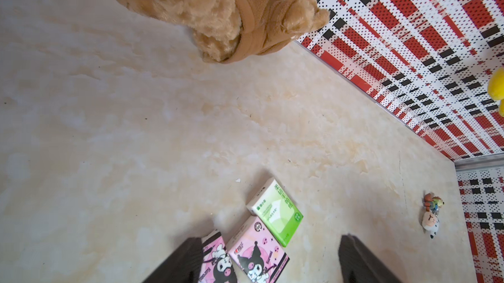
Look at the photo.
Question: I need to center on the brown plush bear @ 245,17. Shift left or right? Answer in a sentence.
Answer: In this image, the brown plush bear @ 245,17 sits on the gripper's left.

Question: End effector frame, image vertical: up or down toward the pink pack @ 257,252? Answer in a sentence.
Answer: For the fingers to point right at the pink pack @ 257,252, the wrist-cam view says move down.

Question: Please estimate how far the green-and-white pack @ 272,205 lies ahead of the gripper tips along its pointing axis. In centimetres, please. Answer in a sentence.
Answer: Depth-wise, along the approach, the green-and-white pack @ 272,205 lies in front of the fingers by 13.7 cm.

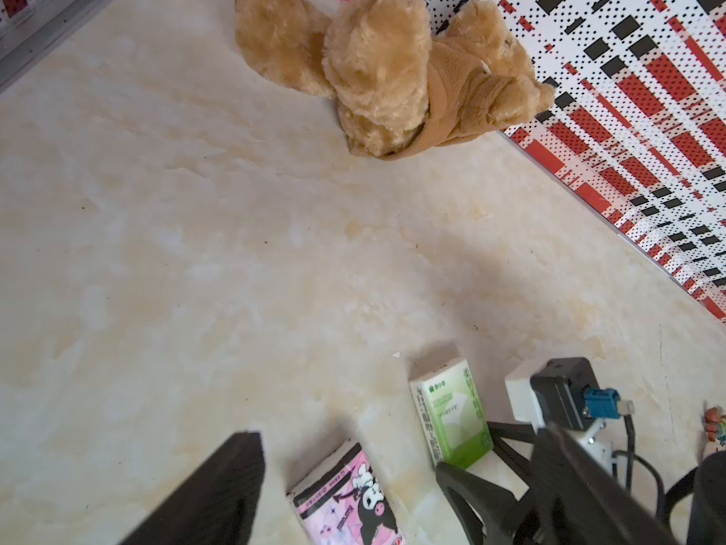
Question: I need to center on the green-and-white pack @ 445,392. Shift left or right? Answer in a sentence.
Answer: In this image, the green-and-white pack @ 445,392 sits on the gripper's right.

Question: End effector frame, image vertical: up or down toward the brown plush bear @ 385,90? Answer in a sentence.
Answer: For the fingers to point right at the brown plush bear @ 385,90, the wrist-cam view says move up.

Question: Please estimate how far the brown plush bear @ 385,90 lies ahead of the gripper tips along its pointing axis. In centimetres, please. Answer in a sentence.
Answer: Depth-wise, along the approach, the brown plush bear @ 385,90 lies in front of the fingers by 17.8 cm.

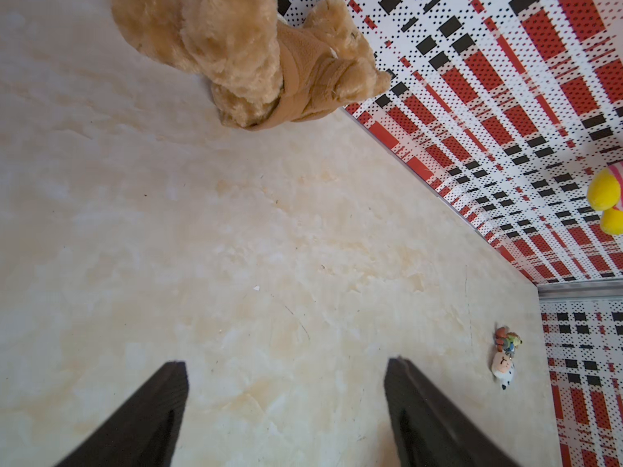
Question: End effector frame, image vertical: up or down toward the brown plush bear @ 283,73? Answer in a sentence.
Answer: For the fingers to point right at the brown plush bear @ 283,73, the wrist-cam view says move up.

Question: Please estimate how far the brown plush bear @ 283,73 lies ahead of the gripper tips along its pointing axis. In centimetres, please. Answer in a sentence.
Answer: Depth-wise, along the approach, the brown plush bear @ 283,73 lies in front of the fingers by 23.1 cm.

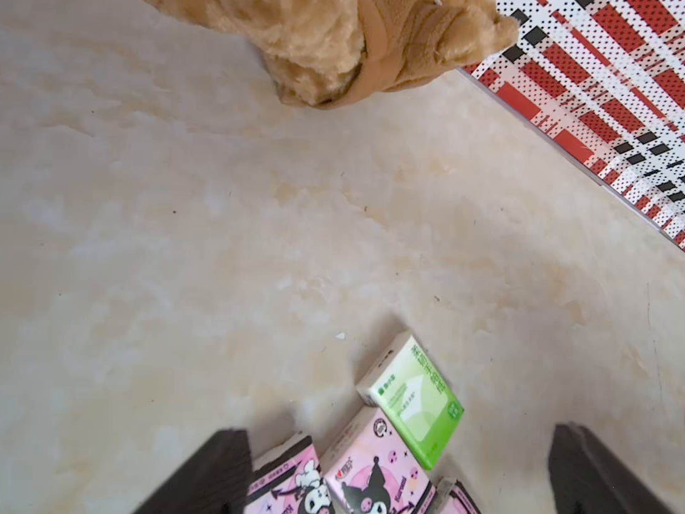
Question: End effector frame, image vertical: up or down toward the pink pack @ 382,487? Answer in a sentence.
Answer: For the fingers to point right at the pink pack @ 382,487, the wrist-cam view says move down.

Question: Please estimate how far the green-and-white pack @ 403,385 lies ahead of the gripper tips along its pointing axis. In centimetres, please. Answer in a sentence.
Answer: Depth-wise, along the approach, the green-and-white pack @ 403,385 lies in front of the fingers by 15.6 cm.

